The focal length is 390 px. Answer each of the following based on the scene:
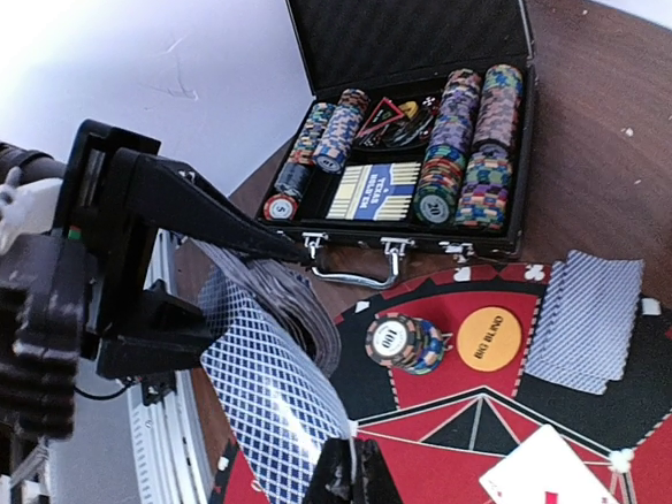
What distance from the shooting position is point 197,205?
13.1cm

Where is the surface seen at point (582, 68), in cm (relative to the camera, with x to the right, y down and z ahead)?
(25.9, -19.3, 32.3)

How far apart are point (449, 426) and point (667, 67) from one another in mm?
400

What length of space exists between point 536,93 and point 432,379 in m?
0.299

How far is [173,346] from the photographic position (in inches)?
5.60

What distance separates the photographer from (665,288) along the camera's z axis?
205 mm

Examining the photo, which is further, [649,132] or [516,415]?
[649,132]

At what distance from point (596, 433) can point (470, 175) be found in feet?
0.705

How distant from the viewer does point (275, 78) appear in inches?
22.14

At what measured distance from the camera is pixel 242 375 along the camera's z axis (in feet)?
0.421

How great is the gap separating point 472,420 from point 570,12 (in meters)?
0.480

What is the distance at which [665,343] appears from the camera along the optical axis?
0.622 feet

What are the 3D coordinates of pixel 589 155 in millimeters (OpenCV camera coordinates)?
(220, -83, 283)

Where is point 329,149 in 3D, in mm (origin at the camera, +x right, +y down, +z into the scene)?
(-7, -112, 417)

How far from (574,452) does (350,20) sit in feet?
1.631

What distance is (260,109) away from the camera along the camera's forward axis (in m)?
0.589

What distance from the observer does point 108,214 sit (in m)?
0.121

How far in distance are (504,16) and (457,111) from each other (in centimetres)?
12.4

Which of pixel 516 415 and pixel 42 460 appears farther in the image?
pixel 42 460

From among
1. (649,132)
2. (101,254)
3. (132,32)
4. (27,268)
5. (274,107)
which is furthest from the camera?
(274,107)

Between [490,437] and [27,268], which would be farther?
[490,437]

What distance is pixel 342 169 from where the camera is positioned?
0.427 meters

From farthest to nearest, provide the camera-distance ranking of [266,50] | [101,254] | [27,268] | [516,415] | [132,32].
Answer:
[266,50], [132,32], [516,415], [101,254], [27,268]
